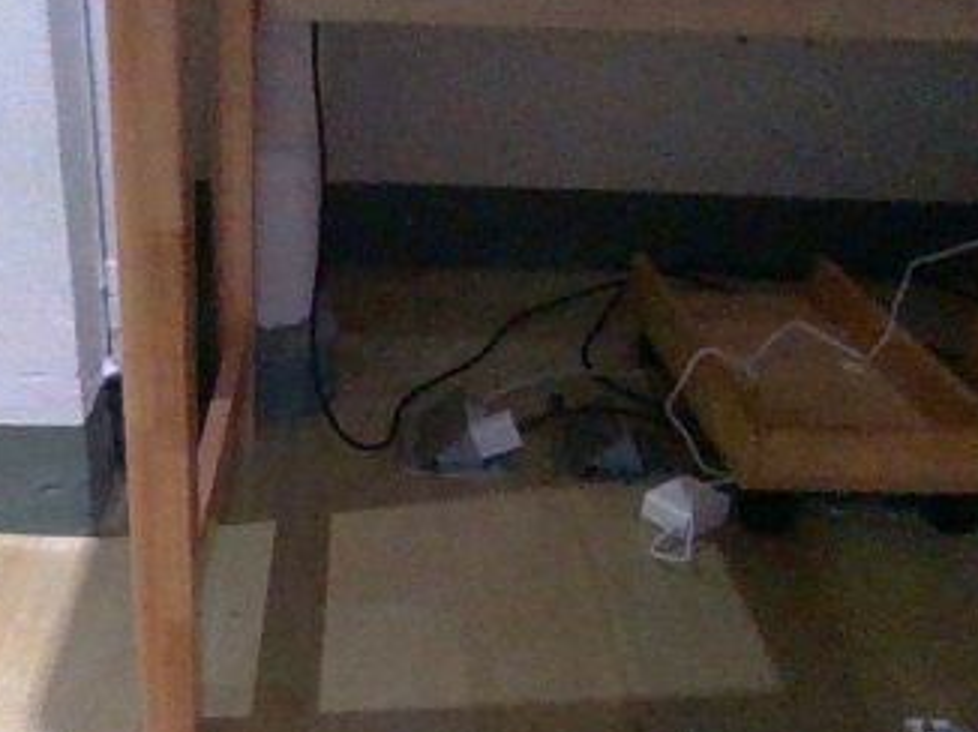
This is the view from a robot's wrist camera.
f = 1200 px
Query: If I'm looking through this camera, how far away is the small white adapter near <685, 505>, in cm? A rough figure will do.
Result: From the lens, the small white adapter near <685, 505> is about 106 centimetres away.
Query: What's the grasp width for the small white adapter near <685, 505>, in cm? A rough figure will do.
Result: The small white adapter near <685, 505> measures 7 centimetres across.
